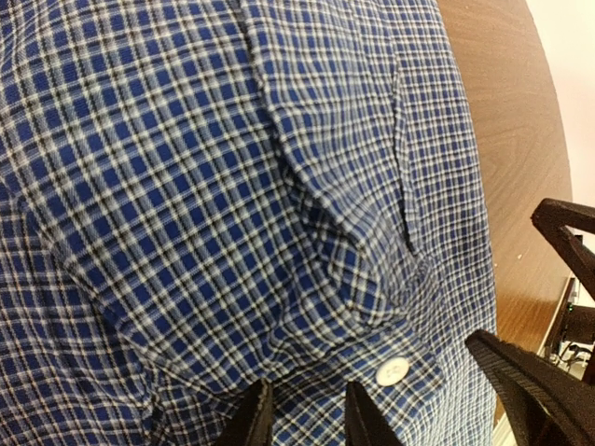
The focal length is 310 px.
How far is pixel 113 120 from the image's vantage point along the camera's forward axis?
0.062 m

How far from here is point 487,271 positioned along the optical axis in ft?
0.504

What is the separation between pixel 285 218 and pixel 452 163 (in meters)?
0.099

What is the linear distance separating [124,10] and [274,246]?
0.076m

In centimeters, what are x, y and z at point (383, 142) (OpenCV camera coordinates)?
(3.4, -3.2, 11.7)

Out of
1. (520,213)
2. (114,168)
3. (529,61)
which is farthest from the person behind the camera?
(529,61)

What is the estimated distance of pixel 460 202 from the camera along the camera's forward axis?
144mm

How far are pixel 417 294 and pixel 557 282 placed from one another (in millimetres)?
405

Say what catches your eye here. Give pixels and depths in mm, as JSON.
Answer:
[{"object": "white button", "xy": [394, 371], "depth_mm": 98}]

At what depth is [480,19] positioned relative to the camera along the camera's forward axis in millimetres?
207

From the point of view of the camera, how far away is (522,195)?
0.772 feet

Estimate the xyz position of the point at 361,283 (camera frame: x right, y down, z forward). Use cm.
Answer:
(1.9, 1.8, 9.3)

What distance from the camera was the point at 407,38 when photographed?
0.414 ft

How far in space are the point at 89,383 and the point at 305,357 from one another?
0.065 metres

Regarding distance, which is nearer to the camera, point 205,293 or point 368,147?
point 205,293

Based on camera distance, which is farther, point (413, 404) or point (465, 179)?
point (465, 179)

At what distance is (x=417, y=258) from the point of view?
122 millimetres

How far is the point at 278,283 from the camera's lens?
0.291 feet
